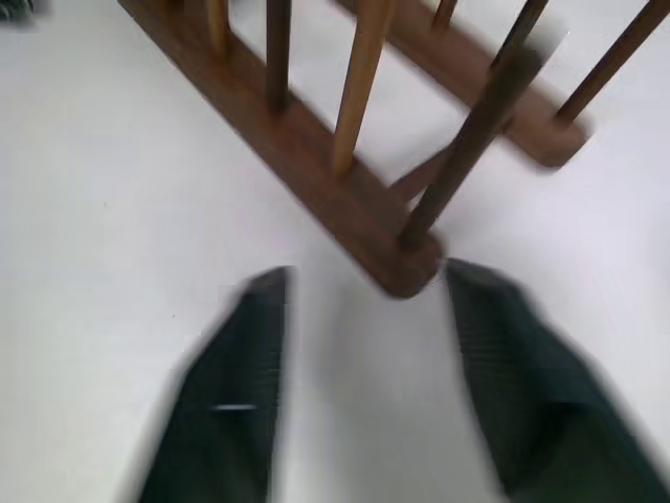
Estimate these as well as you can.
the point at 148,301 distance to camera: 14.7cm
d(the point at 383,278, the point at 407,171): 6.4cm
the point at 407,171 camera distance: 18.6cm
